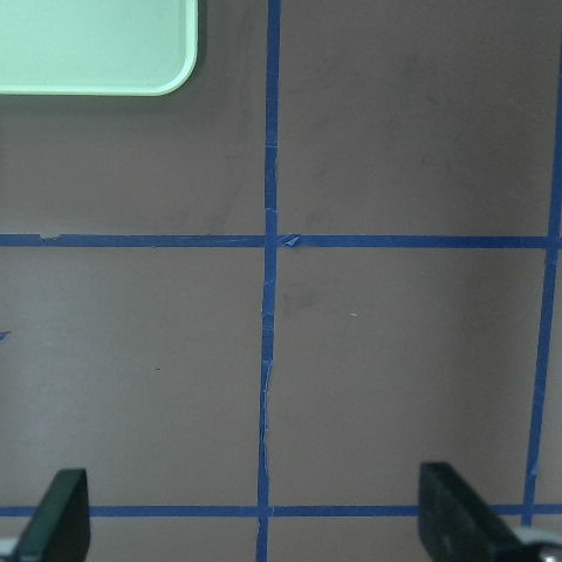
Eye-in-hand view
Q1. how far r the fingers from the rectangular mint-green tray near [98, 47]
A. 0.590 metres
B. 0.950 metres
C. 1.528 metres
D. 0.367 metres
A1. D.

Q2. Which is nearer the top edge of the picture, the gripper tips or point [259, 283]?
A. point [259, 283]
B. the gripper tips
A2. A.

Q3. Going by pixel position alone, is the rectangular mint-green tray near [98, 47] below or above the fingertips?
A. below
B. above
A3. B.

